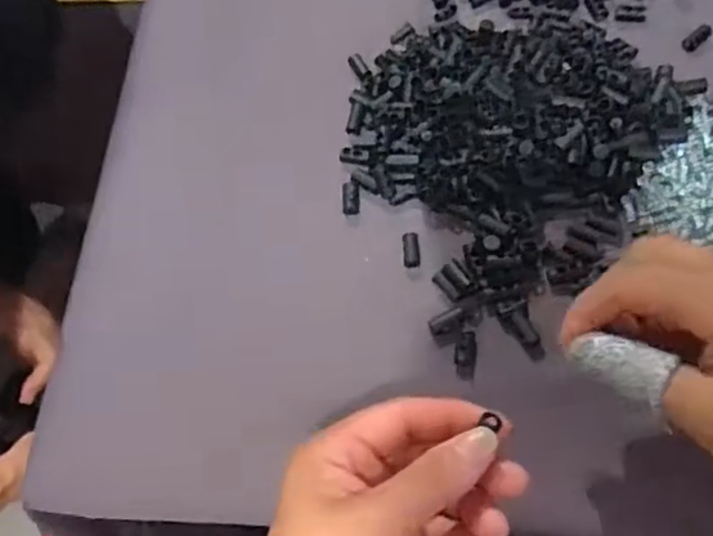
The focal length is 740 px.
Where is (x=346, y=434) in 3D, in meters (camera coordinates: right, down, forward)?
(-0.004, 0.068, 0.303)

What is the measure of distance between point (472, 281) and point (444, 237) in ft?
0.106

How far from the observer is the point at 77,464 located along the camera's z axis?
1.275 feet

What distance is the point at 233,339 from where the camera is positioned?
16.15 inches

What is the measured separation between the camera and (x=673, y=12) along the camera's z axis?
46.4 cm

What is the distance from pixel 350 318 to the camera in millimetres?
407

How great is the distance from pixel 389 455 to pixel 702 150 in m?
0.238

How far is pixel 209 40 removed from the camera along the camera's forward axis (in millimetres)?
502

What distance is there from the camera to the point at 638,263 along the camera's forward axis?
0.297 m

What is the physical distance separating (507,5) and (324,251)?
0.677 feet

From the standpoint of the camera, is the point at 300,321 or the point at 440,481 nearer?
the point at 440,481

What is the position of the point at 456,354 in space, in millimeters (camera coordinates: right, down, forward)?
(50, 44, 375)

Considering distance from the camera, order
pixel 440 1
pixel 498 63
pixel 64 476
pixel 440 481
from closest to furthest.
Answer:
pixel 440 481 < pixel 64 476 < pixel 498 63 < pixel 440 1

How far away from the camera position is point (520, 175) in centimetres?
40.9

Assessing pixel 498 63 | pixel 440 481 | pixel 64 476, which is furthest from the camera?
pixel 498 63

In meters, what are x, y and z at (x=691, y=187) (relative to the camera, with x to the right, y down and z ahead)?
(0.178, -0.043, 0.394)

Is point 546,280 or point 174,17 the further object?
point 174,17

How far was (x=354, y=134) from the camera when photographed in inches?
17.65

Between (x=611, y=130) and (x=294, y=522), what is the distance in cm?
26.9

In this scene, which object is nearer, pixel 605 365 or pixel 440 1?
pixel 605 365

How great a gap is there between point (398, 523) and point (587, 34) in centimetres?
32.2

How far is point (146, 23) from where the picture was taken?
50.5 cm

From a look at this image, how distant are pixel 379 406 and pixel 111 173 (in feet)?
0.821
